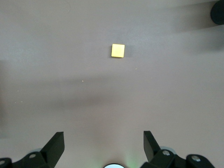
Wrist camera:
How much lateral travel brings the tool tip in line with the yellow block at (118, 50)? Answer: It's 3.6 cm to the right.
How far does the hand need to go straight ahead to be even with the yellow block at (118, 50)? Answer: Looks like 39.9 cm.
